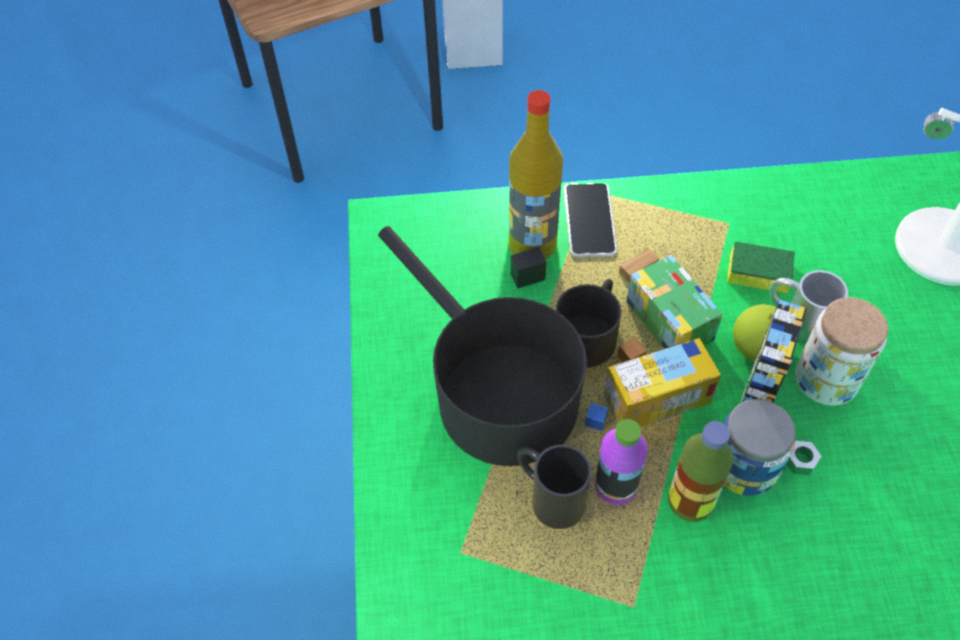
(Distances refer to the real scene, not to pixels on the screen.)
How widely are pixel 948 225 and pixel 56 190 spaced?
1.99 m

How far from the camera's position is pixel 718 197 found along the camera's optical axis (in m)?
1.59

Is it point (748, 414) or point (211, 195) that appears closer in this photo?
point (748, 414)

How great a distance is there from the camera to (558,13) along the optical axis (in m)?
2.78

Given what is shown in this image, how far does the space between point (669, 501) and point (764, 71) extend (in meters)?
1.69

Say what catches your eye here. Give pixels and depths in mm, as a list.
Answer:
- box (662, 384): 1311 mm
- sponge (760, 266): 1474 mm

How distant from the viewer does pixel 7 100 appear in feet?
8.60

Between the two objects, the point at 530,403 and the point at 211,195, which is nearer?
the point at 530,403

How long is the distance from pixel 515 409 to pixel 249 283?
3.544 ft

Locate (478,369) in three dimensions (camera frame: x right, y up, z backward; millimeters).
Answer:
(-2, -70, -1414)

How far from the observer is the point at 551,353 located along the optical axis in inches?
55.59

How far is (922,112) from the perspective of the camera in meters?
2.54

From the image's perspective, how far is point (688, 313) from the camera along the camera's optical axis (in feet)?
4.54

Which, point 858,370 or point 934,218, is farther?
point 934,218

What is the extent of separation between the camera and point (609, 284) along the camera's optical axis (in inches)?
55.82

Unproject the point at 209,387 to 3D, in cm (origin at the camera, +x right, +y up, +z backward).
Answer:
(-57.5, -14.3, -211.2)

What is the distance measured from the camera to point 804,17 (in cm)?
275.6

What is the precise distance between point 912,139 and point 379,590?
75.10 inches
